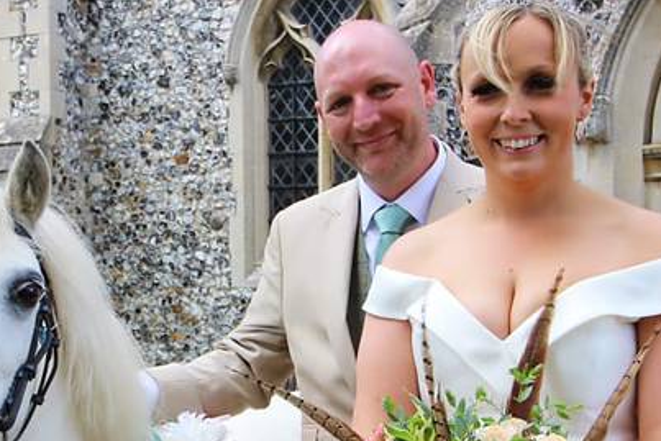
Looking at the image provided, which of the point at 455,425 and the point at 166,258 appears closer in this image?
the point at 455,425

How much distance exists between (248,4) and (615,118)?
5358mm

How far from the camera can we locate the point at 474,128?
188 cm

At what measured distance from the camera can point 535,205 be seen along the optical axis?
190 centimetres

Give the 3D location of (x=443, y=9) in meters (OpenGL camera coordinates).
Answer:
(0.65, 1.22, -6.99)

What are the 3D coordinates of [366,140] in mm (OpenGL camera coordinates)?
(82, 186, -2777)

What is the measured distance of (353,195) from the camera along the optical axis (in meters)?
2.87

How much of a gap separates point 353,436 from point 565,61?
0.65 metres

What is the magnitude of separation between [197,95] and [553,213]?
10.0 metres

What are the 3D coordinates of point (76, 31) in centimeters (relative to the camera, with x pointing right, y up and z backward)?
(-257, 190, -1179)

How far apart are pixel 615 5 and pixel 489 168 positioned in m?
5.25

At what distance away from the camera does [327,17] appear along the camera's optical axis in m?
11.6

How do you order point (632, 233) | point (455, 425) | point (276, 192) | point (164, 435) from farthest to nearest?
1. point (276, 192)
2. point (164, 435)
3. point (632, 233)
4. point (455, 425)

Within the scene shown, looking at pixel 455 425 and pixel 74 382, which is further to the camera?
pixel 74 382

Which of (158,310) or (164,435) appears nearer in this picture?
(164,435)

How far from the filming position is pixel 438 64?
7.35 metres

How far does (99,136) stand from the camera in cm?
1195

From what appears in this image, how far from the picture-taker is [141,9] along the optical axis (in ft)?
38.9

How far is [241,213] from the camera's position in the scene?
11448 millimetres

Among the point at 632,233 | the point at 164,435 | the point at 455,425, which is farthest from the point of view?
the point at 164,435

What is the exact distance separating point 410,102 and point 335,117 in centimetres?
18

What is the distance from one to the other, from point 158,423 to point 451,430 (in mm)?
1358

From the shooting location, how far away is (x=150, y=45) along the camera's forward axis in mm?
11868
